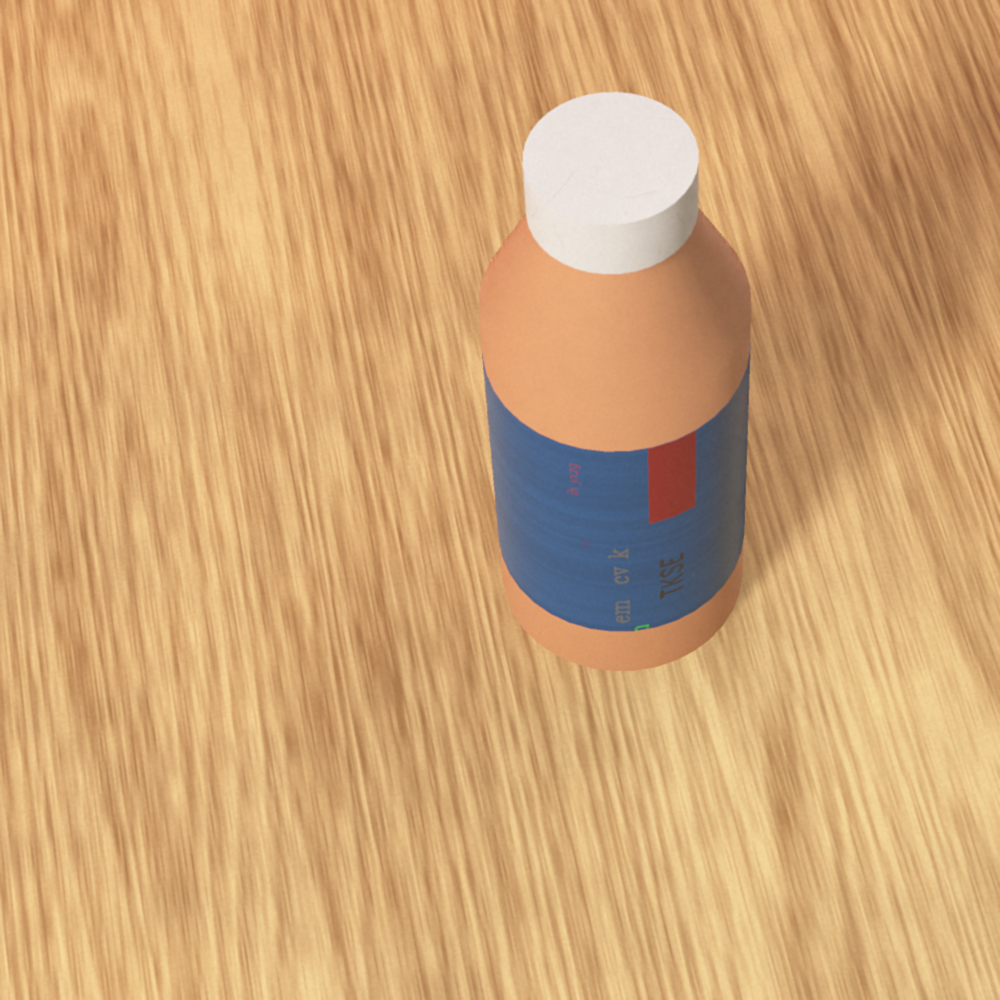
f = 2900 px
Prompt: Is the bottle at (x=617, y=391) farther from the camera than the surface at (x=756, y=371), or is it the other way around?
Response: surface at (x=756, y=371)

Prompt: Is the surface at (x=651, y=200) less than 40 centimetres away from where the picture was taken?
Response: no

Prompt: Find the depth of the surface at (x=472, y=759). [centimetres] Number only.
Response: 57.2

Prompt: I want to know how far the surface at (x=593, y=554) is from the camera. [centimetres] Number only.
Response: 54.9

